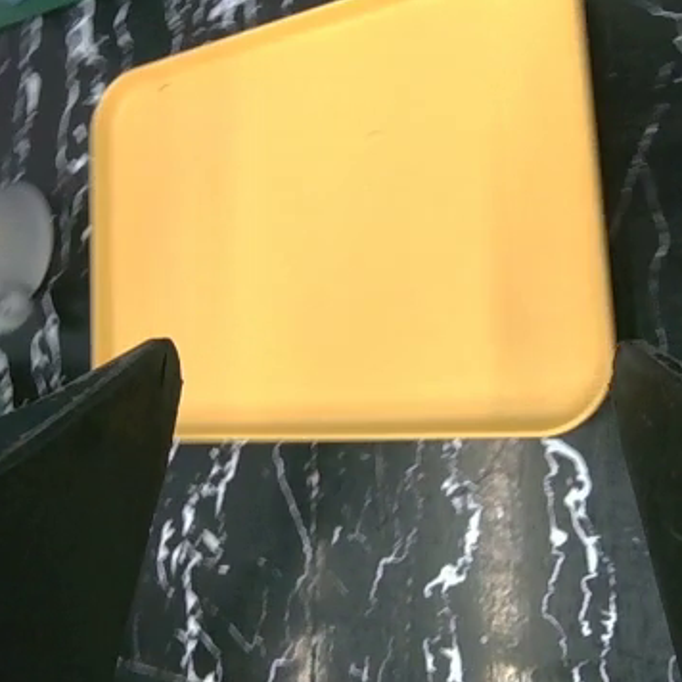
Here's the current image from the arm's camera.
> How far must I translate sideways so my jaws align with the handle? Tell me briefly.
Should be 24.9 centimetres to the left.
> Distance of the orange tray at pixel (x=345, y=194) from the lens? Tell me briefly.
About 38.5 centimetres.
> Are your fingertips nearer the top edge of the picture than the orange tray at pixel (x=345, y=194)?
No.
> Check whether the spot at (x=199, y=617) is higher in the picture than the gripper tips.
No.
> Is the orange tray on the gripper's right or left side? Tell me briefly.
left
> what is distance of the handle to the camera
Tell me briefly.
Depth: 47.1 centimetres.
